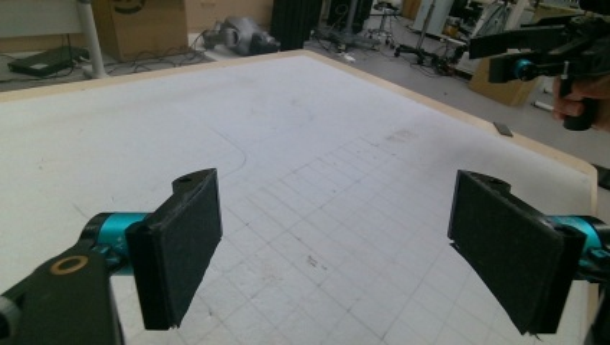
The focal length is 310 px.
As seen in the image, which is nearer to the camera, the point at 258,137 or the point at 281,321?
the point at 281,321

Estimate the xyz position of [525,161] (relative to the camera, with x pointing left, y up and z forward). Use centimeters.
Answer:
(-29.1, 1.3, 40.5)

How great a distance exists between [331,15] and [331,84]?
134.33 inches

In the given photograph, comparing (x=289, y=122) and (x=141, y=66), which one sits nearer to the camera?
(x=289, y=122)

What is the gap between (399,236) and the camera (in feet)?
0.822

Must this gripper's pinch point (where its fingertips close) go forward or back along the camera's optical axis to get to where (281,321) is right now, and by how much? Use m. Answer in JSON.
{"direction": "forward", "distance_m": 0.066}

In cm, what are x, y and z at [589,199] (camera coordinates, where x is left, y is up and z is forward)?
(-33.0, -3.2, 35.7)

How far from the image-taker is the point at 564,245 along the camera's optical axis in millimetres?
61

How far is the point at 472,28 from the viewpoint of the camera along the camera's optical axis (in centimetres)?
364.8

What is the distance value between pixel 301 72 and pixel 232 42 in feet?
6.968

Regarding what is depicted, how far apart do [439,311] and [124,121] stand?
333 mm

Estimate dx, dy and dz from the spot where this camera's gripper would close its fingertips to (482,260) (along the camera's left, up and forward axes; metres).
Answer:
(-0.039, -0.018, -0.027)

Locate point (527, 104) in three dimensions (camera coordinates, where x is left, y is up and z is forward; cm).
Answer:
(-203.2, 61.1, 280.8)

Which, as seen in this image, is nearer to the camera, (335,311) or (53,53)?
(335,311)

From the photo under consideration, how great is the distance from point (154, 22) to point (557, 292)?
8.454 ft

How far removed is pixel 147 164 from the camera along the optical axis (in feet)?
0.898

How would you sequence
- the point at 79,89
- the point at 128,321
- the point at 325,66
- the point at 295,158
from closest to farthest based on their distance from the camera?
the point at 128,321
the point at 295,158
the point at 79,89
the point at 325,66

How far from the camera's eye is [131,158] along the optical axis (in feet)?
0.907

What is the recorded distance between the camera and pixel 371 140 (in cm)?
37.7

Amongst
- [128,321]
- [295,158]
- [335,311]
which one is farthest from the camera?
[295,158]

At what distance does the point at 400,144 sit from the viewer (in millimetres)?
381

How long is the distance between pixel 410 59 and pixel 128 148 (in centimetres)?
365.2

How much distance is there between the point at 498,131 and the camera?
1.672 ft

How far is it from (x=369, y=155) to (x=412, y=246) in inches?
5.01

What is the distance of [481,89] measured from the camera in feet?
9.203

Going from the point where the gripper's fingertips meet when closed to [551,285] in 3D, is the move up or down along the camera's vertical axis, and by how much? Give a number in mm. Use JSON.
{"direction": "down", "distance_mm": 17}

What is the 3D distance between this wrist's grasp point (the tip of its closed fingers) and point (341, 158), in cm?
22.3
